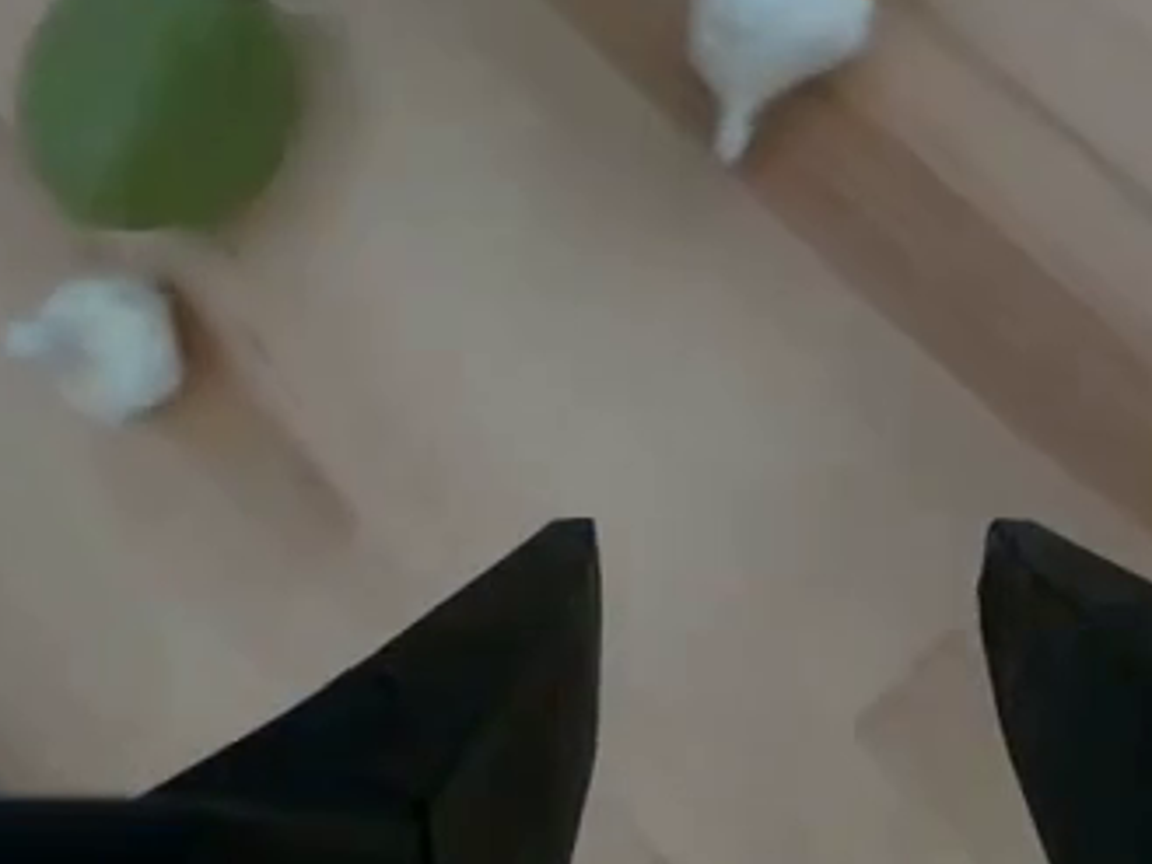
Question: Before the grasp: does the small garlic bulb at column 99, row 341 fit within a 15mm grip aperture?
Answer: No

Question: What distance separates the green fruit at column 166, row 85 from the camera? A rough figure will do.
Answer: 227mm

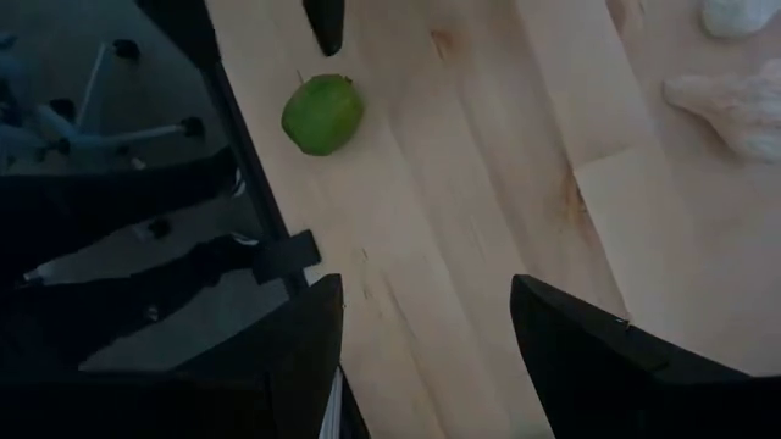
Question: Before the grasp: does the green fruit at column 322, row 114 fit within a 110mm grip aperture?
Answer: Yes

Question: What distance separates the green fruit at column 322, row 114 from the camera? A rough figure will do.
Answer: 235mm

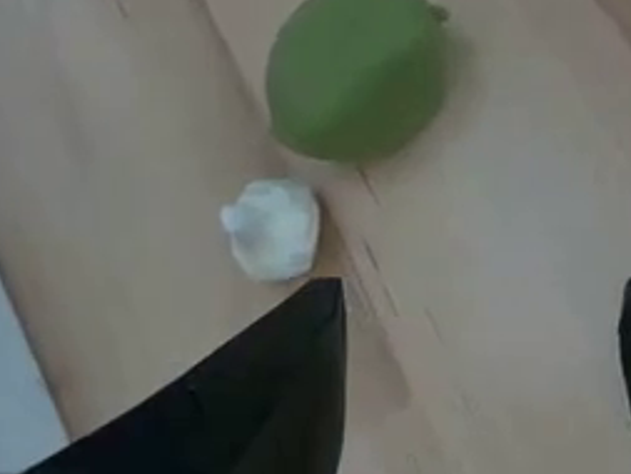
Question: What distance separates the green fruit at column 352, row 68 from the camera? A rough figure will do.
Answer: 231mm

